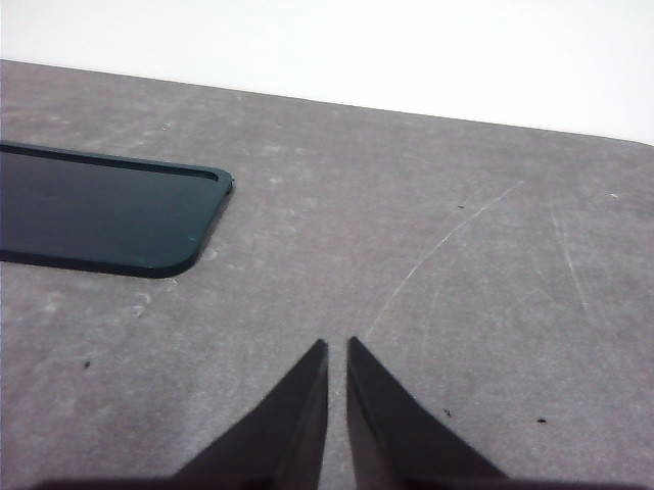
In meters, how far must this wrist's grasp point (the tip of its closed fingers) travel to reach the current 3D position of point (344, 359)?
0.15

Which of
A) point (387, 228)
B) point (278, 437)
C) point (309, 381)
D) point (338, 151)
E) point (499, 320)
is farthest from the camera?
point (338, 151)

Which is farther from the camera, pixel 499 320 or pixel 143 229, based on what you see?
pixel 143 229

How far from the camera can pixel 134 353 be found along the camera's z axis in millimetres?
257

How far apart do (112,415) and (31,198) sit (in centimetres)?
23.0

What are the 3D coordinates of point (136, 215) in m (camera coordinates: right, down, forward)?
(-0.157, -0.022, 0.365)

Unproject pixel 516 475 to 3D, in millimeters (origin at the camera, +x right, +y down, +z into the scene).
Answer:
(88, 113, 225)

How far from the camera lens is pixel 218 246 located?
13.84 inches

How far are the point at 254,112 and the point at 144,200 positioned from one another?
0.27 m

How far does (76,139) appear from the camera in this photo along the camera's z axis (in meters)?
0.47

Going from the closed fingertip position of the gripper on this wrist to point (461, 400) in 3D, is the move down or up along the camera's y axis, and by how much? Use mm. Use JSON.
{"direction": "down", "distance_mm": 58}

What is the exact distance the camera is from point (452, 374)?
0.27m

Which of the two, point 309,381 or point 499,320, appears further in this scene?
point 499,320

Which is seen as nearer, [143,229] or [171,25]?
[143,229]

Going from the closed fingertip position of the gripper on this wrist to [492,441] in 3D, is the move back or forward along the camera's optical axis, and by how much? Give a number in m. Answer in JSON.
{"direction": "forward", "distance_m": 0.116}

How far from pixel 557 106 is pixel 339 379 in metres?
0.59

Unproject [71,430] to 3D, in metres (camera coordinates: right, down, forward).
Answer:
(-0.123, 0.087, 0.216)

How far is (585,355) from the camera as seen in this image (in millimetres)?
301

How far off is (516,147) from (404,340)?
0.43 metres

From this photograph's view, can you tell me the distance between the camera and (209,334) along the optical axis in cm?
27.6

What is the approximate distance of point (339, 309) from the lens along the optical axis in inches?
12.18

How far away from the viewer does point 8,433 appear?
21.0cm

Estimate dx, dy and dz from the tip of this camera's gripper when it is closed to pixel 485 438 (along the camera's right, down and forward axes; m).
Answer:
(0.077, 0.072, 0.117)

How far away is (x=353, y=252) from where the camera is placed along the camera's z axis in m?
0.37

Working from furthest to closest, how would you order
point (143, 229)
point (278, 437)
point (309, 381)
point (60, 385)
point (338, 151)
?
1. point (338, 151)
2. point (143, 229)
3. point (60, 385)
4. point (309, 381)
5. point (278, 437)

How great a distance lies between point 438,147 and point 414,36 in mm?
169
